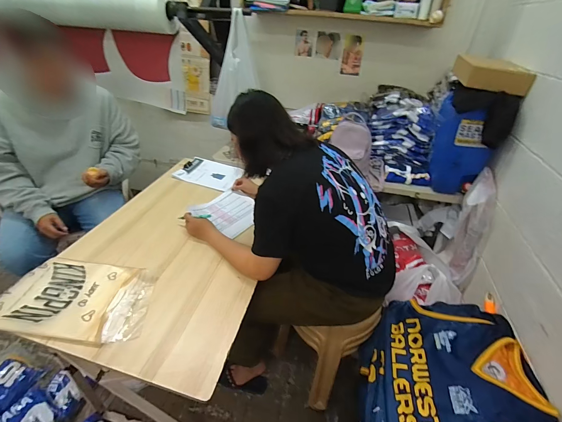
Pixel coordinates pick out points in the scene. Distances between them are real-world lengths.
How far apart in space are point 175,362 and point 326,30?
5.255ft

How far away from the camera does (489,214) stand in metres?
1.108

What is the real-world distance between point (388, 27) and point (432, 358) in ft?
4.680

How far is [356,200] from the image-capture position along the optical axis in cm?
78.3

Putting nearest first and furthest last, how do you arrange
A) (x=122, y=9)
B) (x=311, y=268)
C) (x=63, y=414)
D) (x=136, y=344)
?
(x=136, y=344), (x=311, y=268), (x=63, y=414), (x=122, y=9)

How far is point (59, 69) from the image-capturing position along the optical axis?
1.274m

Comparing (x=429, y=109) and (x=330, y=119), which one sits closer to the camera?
(x=429, y=109)

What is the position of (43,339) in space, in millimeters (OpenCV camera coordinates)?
(-543, 294, 656)

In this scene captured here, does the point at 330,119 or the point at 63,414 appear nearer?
the point at 63,414

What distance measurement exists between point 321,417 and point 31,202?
4.854 feet

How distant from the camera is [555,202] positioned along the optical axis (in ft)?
2.602

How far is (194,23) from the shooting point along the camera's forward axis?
1326 mm

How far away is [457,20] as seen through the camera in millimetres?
1383

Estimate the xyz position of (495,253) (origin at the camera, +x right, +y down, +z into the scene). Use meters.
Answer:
(0.766, 0.153, 1.025)

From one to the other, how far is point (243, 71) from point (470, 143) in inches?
40.38

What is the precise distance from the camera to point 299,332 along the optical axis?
3.484 feet

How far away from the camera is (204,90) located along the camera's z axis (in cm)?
184.3

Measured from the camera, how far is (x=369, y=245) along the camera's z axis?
31.45 inches

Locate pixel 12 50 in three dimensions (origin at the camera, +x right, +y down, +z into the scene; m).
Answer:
(-1.168, -0.697, 1.249)

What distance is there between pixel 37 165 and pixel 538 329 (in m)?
1.867

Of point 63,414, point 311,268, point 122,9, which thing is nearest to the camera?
point 311,268

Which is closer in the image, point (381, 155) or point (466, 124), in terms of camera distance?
point (466, 124)

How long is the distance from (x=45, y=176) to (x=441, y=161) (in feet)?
5.614
